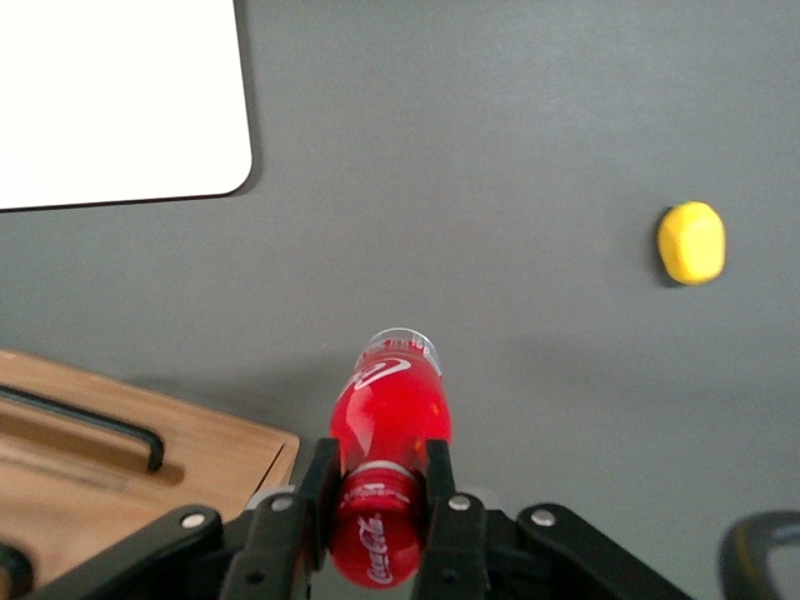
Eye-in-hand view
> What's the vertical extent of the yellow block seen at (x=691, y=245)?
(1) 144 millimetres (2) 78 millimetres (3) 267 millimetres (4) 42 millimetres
4
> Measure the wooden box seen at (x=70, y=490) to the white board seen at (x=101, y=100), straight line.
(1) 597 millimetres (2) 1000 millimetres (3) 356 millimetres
3
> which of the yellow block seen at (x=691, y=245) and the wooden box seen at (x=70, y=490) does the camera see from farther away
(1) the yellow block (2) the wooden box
1
